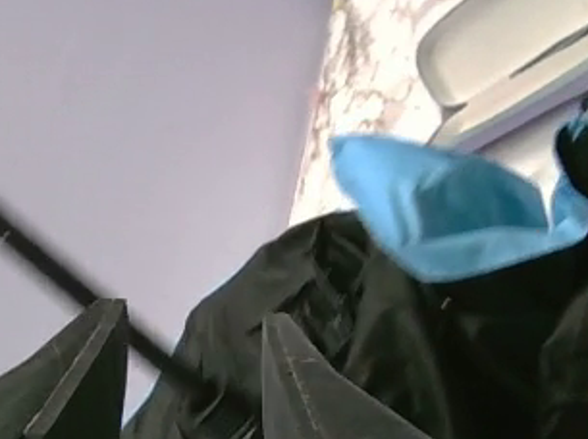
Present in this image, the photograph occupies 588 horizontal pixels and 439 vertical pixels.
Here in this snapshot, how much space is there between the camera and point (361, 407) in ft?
0.314

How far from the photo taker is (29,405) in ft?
0.294

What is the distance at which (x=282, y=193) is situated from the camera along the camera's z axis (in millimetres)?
871

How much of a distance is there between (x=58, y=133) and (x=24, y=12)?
4.89 inches

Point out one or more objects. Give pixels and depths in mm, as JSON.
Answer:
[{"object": "white hard case", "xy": [525, 39], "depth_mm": 666}]

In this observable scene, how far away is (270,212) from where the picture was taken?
855 mm

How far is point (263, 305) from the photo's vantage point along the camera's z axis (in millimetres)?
382

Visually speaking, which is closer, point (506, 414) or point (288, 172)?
point (506, 414)

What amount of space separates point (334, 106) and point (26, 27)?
353 mm

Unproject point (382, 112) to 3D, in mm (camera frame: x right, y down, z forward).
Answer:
(91, -112, 807)

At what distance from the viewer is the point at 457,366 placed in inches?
10.27

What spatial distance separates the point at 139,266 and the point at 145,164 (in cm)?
10.7

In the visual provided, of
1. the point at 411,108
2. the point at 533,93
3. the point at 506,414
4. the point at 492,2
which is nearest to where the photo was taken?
the point at 506,414

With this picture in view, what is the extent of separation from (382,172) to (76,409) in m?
0.192

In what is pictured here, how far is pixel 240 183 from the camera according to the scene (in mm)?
836

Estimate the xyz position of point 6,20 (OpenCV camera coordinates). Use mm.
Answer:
(-275, -191, 702)

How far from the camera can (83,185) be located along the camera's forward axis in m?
0.715

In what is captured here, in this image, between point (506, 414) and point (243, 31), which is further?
point (243, 31)
